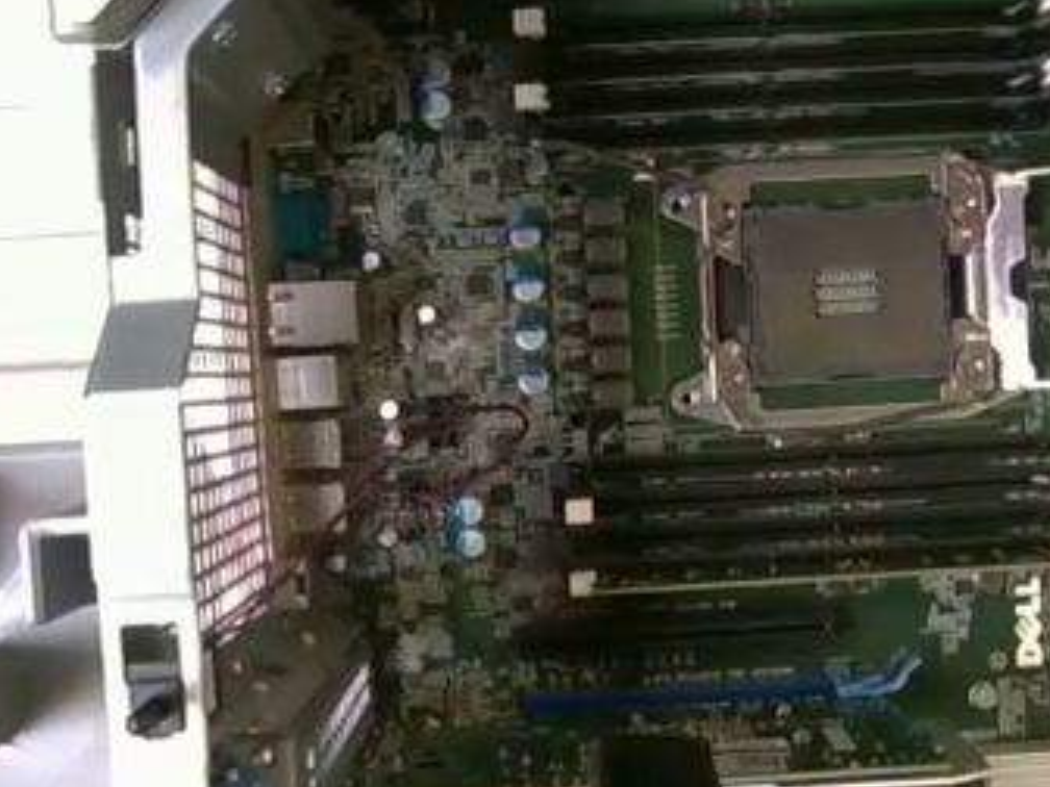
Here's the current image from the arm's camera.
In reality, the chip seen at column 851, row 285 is 6 centimetres wide.
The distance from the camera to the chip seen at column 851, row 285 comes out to 35 centimetres.
